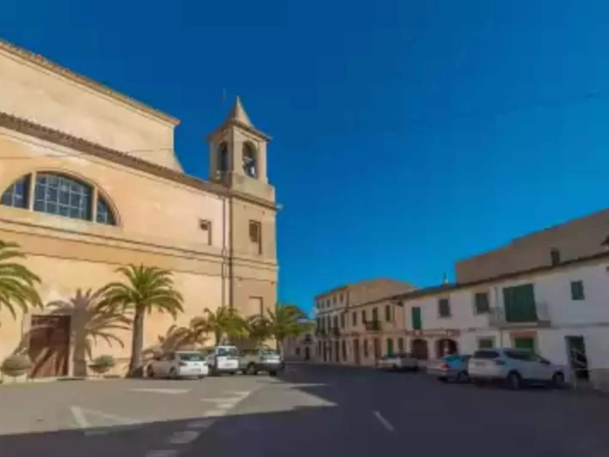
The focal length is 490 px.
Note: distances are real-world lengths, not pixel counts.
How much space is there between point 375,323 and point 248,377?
2386cm

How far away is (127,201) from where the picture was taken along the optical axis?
29.6 metres

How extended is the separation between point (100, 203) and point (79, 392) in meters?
14.6

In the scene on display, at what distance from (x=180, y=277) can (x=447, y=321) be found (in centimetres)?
1777

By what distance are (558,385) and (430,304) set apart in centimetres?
1396

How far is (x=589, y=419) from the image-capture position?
36.4ft

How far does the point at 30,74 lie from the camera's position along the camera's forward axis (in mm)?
28447

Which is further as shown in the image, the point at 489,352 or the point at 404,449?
the point at 489,352

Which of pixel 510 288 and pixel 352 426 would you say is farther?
pixel 510 288

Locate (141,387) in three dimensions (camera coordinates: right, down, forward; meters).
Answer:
(-6.16, 6.01, 18.48)

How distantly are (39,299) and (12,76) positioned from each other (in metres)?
13.1

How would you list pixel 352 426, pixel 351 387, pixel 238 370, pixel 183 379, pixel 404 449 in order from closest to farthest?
pixel 404 449 < pixel 352 426 < pixel 351 387 < pixel 183 379 < pixel 238 370

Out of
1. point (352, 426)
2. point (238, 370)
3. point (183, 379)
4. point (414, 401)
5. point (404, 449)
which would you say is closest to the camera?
point (404, 449)

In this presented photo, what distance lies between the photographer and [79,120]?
30.0 meters

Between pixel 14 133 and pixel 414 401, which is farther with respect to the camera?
pixel 14 133

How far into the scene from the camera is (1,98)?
87.6ft

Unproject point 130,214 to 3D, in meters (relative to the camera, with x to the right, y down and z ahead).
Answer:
(-10.50, -0.84, 29.56)

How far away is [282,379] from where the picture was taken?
23.8 m

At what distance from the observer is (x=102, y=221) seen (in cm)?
2853

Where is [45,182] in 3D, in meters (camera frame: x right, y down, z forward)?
(-13.99, -2.49, 26.36)

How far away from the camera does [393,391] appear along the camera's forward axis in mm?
18067

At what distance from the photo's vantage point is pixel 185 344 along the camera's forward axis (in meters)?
30.8

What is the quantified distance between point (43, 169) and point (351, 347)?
3769cm
